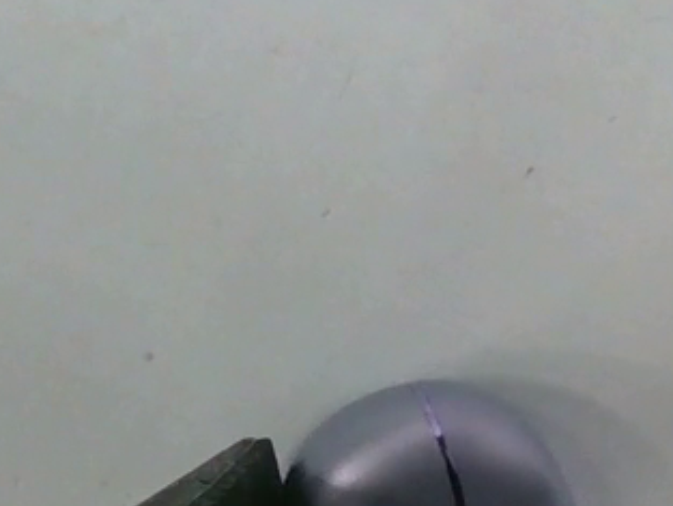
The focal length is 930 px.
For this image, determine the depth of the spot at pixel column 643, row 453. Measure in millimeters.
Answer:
~163mm.
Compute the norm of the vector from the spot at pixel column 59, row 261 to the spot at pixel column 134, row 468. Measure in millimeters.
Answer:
~35mm.
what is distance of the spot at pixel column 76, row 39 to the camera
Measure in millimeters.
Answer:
~151mm.
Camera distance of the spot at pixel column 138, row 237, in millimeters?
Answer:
~153mm.
